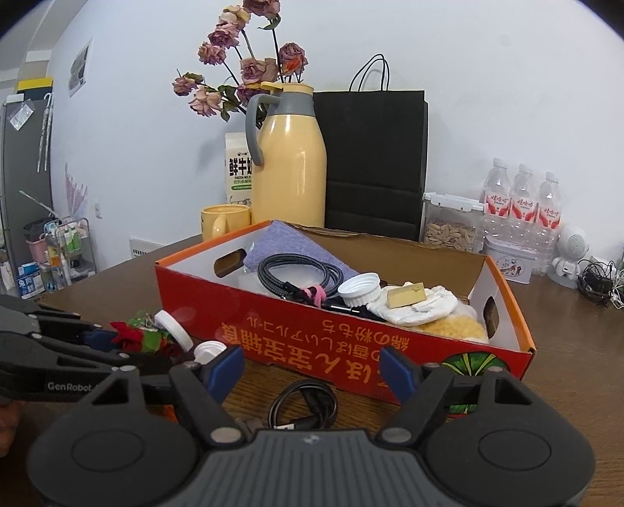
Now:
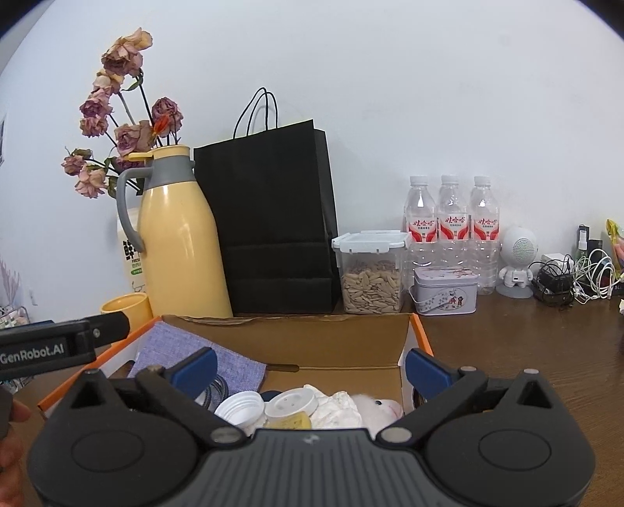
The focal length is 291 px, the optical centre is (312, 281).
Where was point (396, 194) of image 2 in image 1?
[479, 171]
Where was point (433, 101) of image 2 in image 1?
[522, 99]
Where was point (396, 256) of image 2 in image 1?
[471, 221]
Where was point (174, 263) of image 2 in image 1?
[287, 180]
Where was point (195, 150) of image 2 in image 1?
[314, 94]
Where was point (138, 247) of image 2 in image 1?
[258, 160]
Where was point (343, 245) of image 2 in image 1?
[434, 198]
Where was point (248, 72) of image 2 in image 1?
[363, 38]
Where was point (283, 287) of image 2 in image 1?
[372, 225]
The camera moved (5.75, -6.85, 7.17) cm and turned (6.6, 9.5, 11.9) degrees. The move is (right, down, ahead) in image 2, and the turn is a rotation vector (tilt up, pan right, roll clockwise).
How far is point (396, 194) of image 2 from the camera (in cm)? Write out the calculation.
In image 1: (479, 171)
Lens distortion: too large to triangulate
Depth ≈ 53.3 cm
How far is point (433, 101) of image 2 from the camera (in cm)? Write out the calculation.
In image 1: (522, 99)
Lens distortion: too large to triangulate
Depth ≈ 45.3 cm
